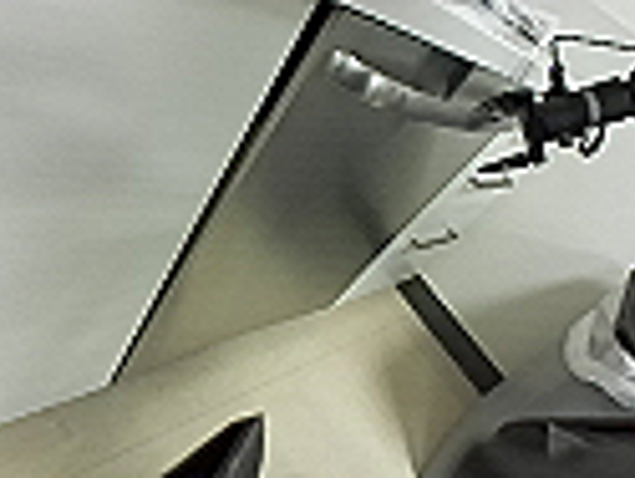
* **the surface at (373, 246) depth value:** 109.6 centimetres
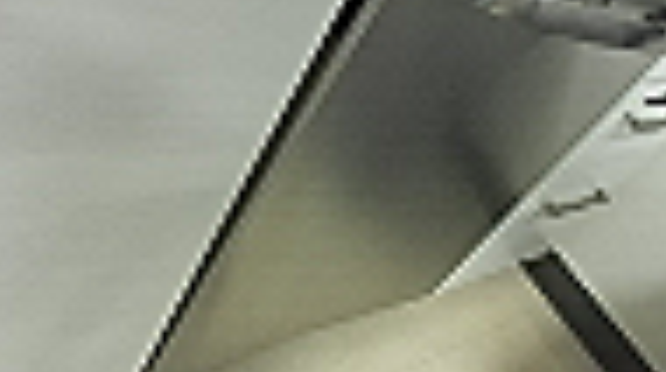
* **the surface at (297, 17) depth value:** 47.1 centimetres
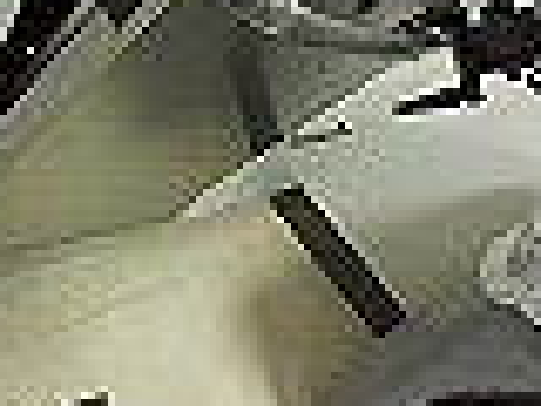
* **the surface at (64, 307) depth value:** 111.7 centimetres
